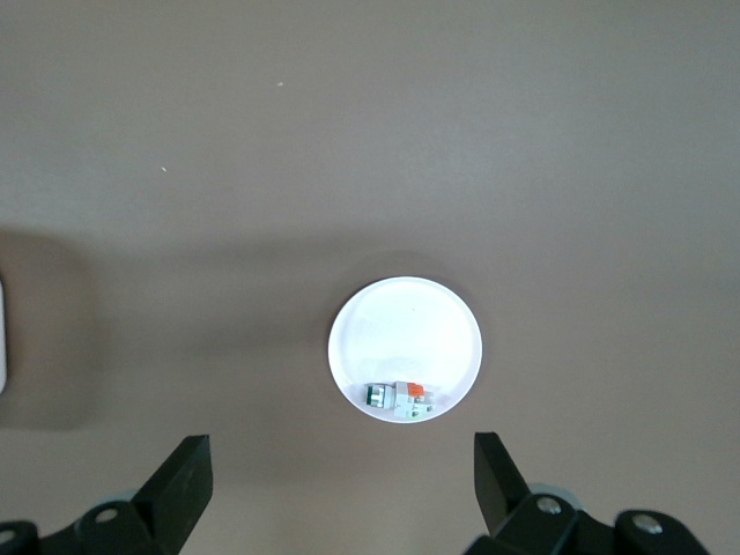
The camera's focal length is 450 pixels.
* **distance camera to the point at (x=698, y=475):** 22.9 in.
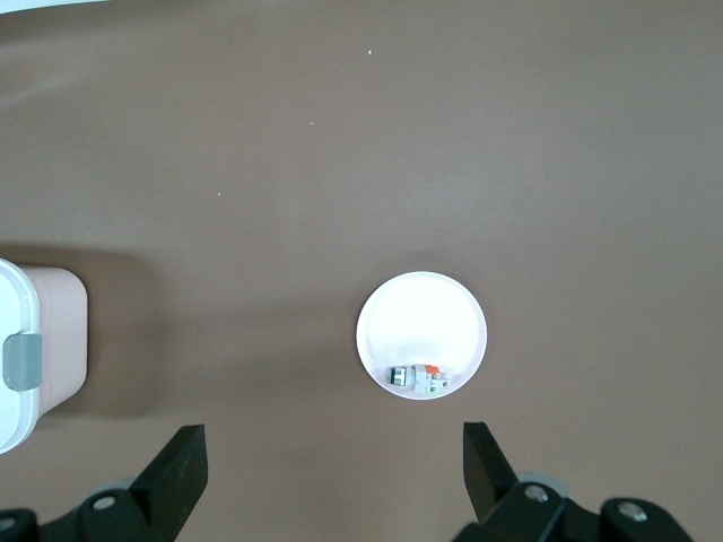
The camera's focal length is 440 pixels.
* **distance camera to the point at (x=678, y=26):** 23.4 in.
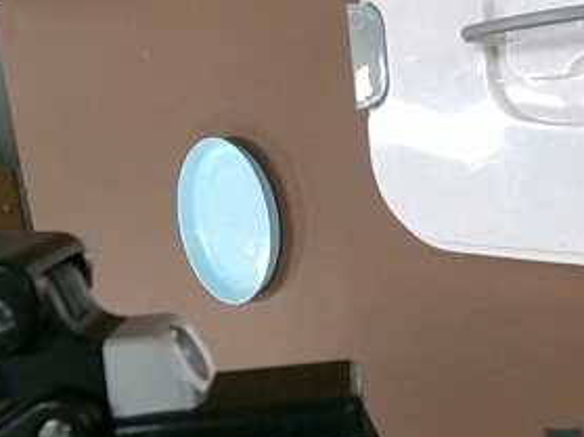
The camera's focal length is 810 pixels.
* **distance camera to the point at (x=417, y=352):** 28.6 in.
